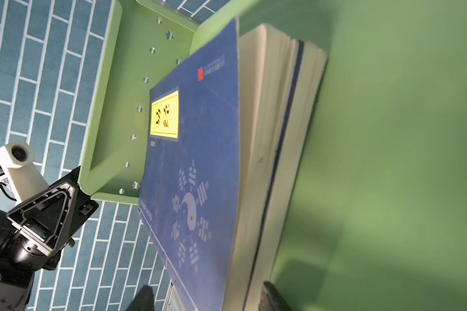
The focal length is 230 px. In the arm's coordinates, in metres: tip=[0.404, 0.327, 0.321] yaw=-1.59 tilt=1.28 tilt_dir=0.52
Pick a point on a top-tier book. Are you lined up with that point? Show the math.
Top-tier book: at (189, 130)
Going straight down, the gripper lands at: (217, 295)
Offset right in the image ≈ -0.005 m
Offset up in the image ≈ 0.082 m
Image right, in the arm's axes = (cos(yaw), sin(yaw)) = (cos(-1.59), sin(-1.59)) = (-0.019, -1.000)
Image up, in the arm's axes = (-sin(yaw), cos(yaw)) = (1.000, -0.019)
Move = offset right · image right + offset up · image up = -0.005 · (-0.019, -1.000) + 0.082 · (1.000, -0.019) = (0.082, 0.003) m
Goal = tip + move = (0.404, 0.327) + (0.082, 0.003) = (0.486, 0.330) m
Distance to move = √(0.082² + 0.003²) = 0.082 m
Lined up (within 0.02 m)? 0.082 ≥ 0.02, so no
